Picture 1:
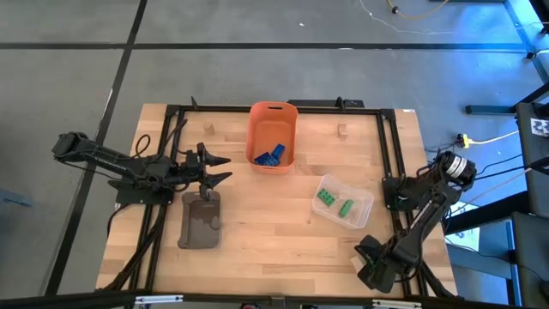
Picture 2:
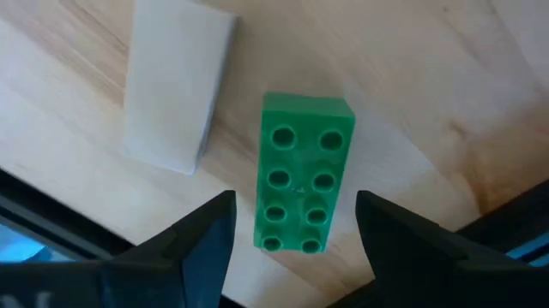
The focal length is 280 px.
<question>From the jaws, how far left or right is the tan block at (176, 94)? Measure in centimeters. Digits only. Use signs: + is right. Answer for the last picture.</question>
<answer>-4.3</answer>
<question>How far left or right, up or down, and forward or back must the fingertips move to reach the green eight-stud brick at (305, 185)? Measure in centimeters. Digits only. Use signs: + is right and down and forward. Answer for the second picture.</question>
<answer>[0.1, -0.9, -0.6]</answer>
